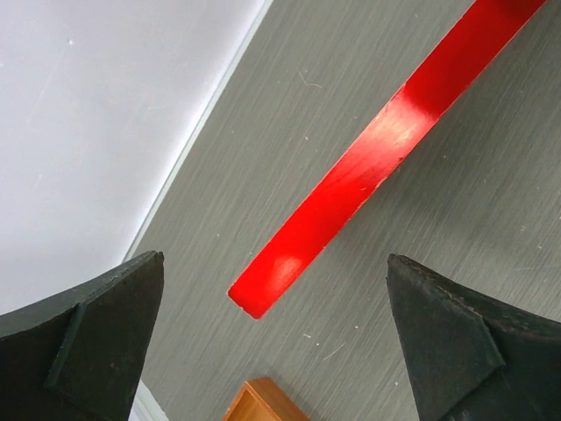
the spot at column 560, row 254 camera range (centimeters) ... 36.1
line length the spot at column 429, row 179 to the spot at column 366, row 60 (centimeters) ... 19.8
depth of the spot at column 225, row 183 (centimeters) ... 61.3
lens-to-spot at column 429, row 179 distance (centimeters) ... 44.4
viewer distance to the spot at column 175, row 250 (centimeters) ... 63.8
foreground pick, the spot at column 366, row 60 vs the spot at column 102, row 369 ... spot at column 102, row 369
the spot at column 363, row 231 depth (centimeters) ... 47.2
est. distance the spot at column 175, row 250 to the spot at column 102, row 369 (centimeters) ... 55.7
